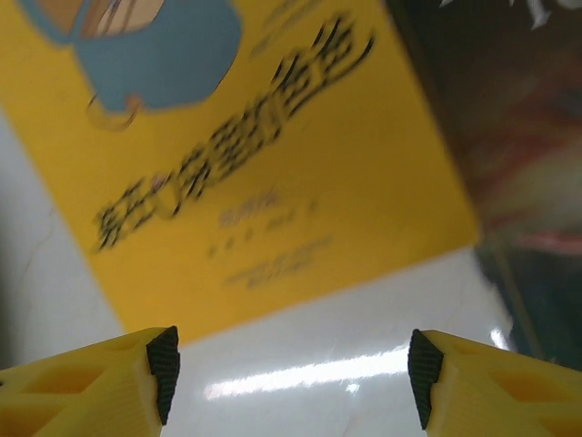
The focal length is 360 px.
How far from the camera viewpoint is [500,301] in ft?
0.441

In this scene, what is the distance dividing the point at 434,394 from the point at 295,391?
91 mm

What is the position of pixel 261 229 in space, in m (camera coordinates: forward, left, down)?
(0.130, 0.010, 0.004)

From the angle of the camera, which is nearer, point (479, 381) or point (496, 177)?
point (479, 381)

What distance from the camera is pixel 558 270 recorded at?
124 mm

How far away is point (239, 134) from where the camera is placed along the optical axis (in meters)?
0.125

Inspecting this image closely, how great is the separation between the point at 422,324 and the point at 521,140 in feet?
0.250

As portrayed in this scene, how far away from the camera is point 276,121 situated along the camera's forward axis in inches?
4.75

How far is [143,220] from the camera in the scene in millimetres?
140

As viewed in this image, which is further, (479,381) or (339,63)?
(339,63)

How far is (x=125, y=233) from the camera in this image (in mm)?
142

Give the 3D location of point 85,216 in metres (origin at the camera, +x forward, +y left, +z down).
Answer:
(0.144, 0.083, -0.001)

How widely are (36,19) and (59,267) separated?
10.3 cm

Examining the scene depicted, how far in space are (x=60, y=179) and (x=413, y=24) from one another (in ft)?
0.475

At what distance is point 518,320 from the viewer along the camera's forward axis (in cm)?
13.1

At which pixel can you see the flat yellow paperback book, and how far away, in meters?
[273,182], 0.125 meters

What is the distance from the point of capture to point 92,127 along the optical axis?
0.137m

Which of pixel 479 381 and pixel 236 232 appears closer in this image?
pixel 479 381

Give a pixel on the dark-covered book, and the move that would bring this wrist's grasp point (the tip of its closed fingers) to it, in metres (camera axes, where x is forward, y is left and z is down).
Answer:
[527, 137], offset (0.024, -0.078, -0.061)
